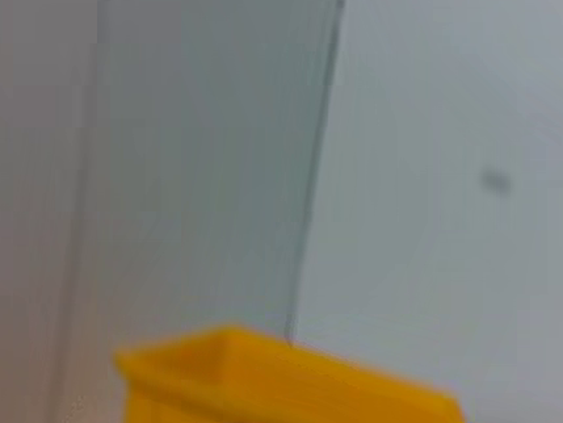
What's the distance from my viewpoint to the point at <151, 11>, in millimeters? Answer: The camera is 568 millimeters from the point at <151, 11>.
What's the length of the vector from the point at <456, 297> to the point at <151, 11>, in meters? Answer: Around 0.467 meters, point to point.
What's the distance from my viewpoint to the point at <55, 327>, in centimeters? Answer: The camera is 54.0 centimeters from the point at <55, 327>.
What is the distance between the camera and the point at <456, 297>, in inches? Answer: I'd estimate 33.8 inches.
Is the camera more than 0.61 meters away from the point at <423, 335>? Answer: Yep
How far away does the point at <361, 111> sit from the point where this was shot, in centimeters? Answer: 88.7 centimeters or so.
